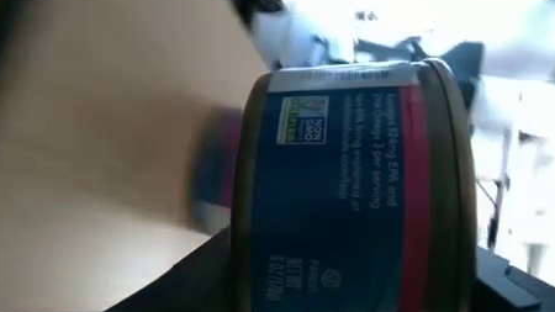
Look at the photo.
Let me know the depth of the point at (380, 107). In cm, please. Format: JSON -> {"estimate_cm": 8.0}
Let me know the depth of the point at (498, 16). In cm, please. Format: JSON -> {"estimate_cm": 323.8}
Let me know the depth of the point at (471, 279). In cm, please. Format: JSON -> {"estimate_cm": 6.8}
Let me know the depth of the point at (359, 306). In cm, please. Format: JSON -> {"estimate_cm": 7.1}
